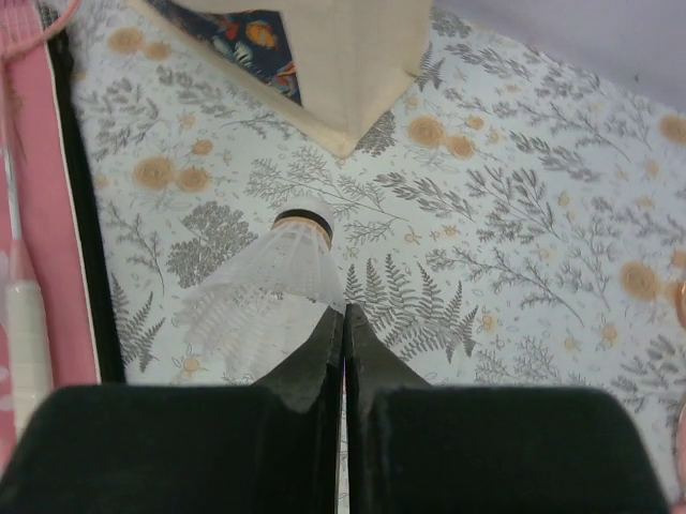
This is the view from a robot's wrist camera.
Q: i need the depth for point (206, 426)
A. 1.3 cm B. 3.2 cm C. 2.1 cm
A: B
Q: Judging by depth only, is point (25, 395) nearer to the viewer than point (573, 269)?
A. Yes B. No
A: A
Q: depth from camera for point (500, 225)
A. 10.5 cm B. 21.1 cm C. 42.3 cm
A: C
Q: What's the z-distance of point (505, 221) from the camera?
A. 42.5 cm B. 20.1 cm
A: A
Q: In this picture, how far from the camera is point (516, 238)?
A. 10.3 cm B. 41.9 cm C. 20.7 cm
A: B
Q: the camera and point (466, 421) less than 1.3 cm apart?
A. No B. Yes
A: A
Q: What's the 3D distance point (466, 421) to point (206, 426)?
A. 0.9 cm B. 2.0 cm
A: B
